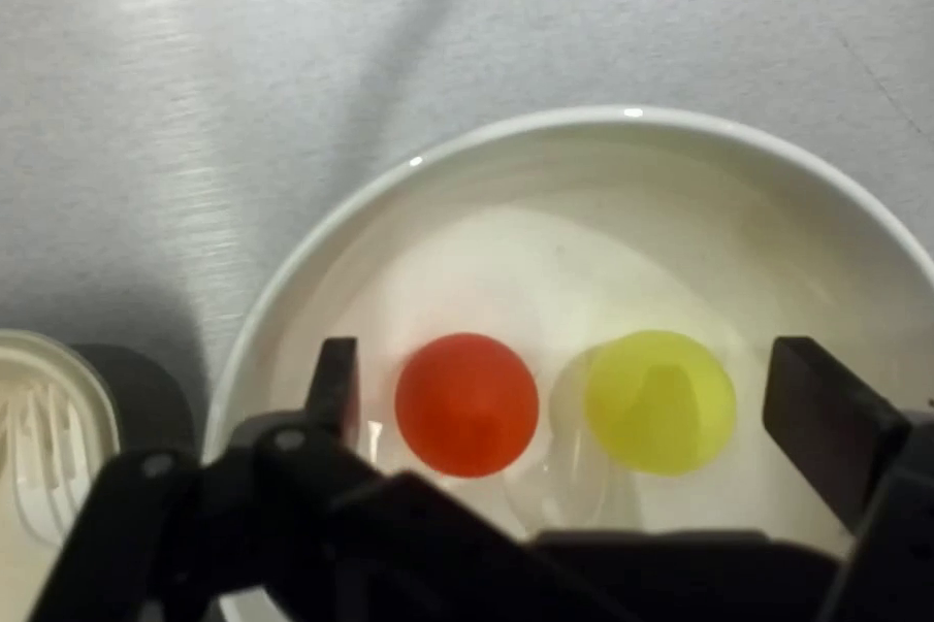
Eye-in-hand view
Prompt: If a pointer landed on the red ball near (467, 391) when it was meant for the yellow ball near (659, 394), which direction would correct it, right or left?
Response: right

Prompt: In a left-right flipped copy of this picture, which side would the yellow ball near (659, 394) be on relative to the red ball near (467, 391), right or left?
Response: left

